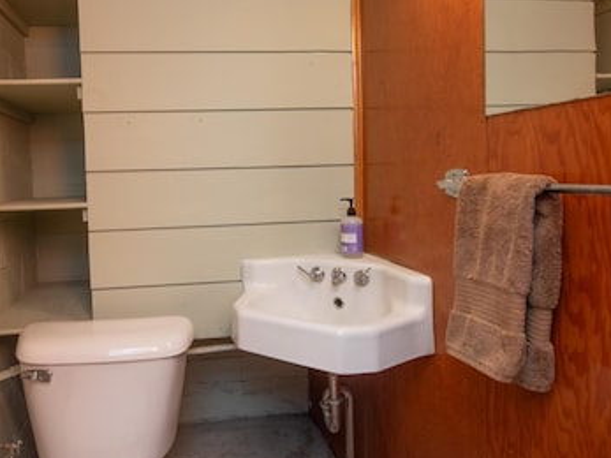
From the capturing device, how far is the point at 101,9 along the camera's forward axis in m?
1.20

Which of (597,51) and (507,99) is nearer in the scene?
(597,51)

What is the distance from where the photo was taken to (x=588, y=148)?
31.6 inches

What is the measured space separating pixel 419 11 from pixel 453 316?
0.79 m

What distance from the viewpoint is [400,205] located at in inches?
52.8

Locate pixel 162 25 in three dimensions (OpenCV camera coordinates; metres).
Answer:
(-0.48, -0.68, 1.27)

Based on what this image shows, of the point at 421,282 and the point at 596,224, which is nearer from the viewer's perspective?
the point at 596,224

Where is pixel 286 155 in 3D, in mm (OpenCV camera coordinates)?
(-86, -263, 1472)

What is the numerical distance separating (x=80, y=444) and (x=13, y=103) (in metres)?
1.19

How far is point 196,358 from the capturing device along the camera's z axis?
178 cm

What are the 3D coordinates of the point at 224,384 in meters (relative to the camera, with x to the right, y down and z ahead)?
(-0.38, 0.68, 1.87)

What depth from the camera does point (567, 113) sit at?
829 millimetres

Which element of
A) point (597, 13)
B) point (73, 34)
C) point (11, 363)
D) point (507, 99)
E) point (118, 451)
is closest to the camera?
point (597, 13)

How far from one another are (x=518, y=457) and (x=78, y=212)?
1.65 meters

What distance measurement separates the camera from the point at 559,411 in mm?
909

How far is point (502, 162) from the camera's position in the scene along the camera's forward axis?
0.97 meters

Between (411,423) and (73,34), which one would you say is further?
(73,34)

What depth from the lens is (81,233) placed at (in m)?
1.76

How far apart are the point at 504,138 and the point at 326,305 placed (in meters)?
0.75

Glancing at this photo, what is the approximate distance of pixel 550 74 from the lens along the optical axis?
871mm

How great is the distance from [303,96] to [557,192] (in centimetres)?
86

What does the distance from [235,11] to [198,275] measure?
922 mm

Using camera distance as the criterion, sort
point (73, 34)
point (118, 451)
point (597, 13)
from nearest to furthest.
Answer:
1. point (597, 13)
2. point (118, 451)
3. point (73, 34)
